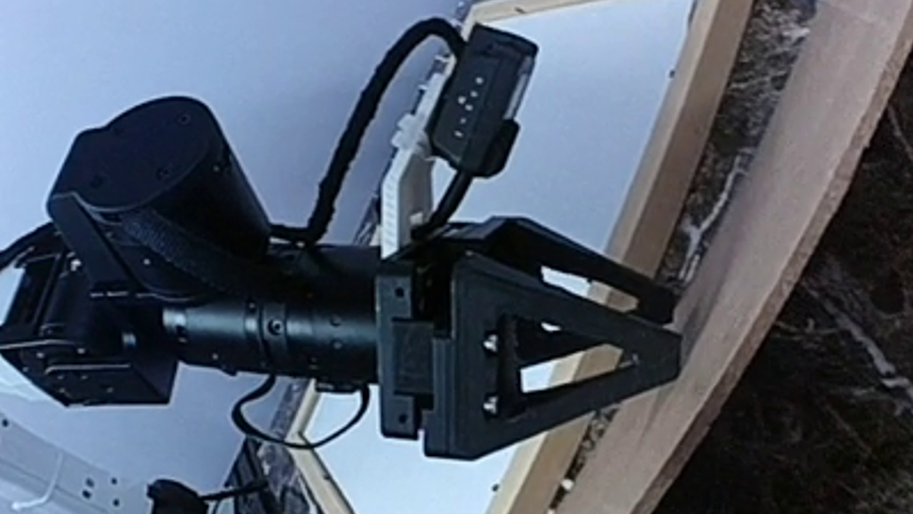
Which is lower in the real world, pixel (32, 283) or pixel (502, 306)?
Pixel (502, 306).

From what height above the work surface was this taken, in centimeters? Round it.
28 centimeters.

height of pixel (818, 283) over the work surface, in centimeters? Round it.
0 centimeters.

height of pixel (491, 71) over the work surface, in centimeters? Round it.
16 centimeters.

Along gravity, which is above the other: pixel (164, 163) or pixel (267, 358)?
Pixel (164, 163).

